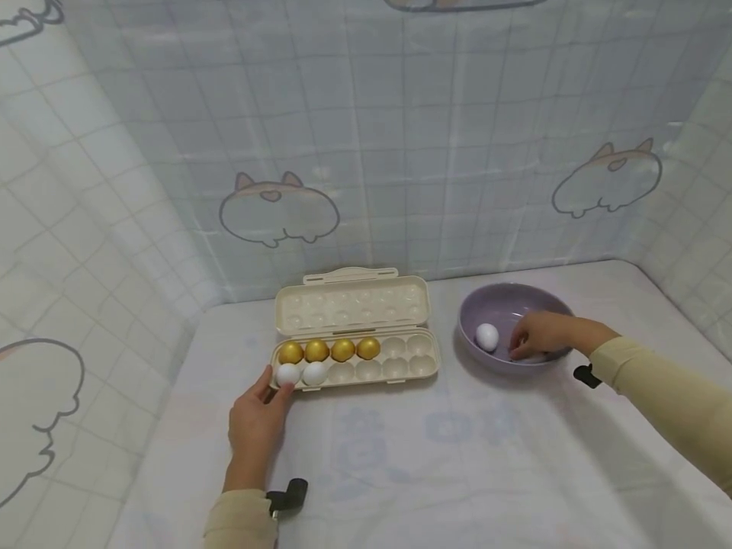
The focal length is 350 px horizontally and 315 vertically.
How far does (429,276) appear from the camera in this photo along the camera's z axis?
801 mm

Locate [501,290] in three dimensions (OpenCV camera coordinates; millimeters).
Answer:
(257, 33, 654)

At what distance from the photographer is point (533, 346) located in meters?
0.540

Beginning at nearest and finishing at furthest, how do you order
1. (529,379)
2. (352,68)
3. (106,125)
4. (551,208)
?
1. (352,68)
2. (106,125)
3. (529,379)
4. (551,208)

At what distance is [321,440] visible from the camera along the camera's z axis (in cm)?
56.6

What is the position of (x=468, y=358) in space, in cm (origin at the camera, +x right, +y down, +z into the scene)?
(19.2, 17.4, 64.6)

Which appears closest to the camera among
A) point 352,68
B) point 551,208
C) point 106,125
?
point 352,68

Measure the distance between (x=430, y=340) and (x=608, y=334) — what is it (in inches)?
11.66

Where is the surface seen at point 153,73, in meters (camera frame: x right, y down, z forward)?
(-0.277, -0.293, 0.494)

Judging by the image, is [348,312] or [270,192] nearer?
[270,192]

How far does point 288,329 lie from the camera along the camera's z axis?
69.6 centimetres

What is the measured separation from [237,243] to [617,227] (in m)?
0.783

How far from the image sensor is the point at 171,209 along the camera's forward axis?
66.6 centimetres

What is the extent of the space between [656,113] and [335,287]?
0.638 meters

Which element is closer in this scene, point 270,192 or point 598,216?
point 270,192

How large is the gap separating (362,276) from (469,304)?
218mm

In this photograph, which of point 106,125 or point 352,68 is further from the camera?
point 106,125

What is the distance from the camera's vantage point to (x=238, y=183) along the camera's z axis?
607 mm

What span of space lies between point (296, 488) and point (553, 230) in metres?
0.685

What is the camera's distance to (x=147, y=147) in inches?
22.63

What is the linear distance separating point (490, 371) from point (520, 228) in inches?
12.76

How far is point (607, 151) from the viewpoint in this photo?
1.877 ft

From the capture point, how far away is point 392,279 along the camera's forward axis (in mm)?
714
